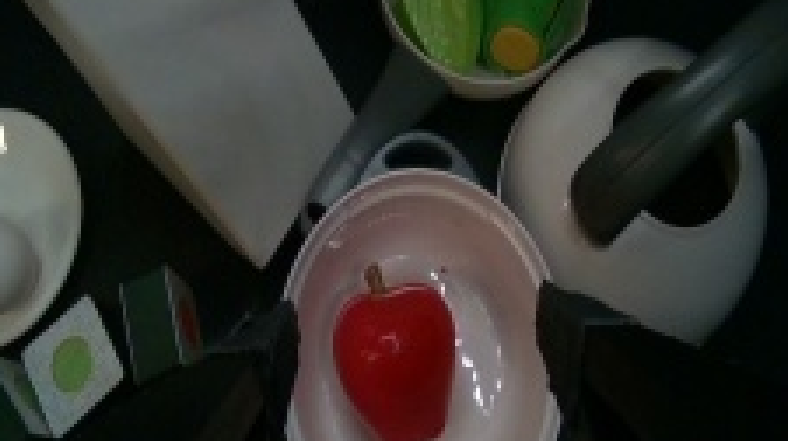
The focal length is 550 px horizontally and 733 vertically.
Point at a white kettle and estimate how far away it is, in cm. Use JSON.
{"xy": [635, 169], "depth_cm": 18.8}
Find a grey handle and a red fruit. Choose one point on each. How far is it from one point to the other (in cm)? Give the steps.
Grey handle: pixel (740, 75), depth ~ 18.0 cm
Red fruit: pixel (394, 351), depth ~ 22.3 cm
Offset across the image ~ 13.6 cm
Depth offset = 22.3 - 18.0 = 4.3 cm
Total distance = sqrt(offset across the image**2 + depth offset**2) = sqrt(13.6**2 + 4.3**2) = 14.3 cm
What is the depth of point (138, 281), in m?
0.243
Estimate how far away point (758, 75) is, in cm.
17.9
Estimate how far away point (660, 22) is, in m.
0.330
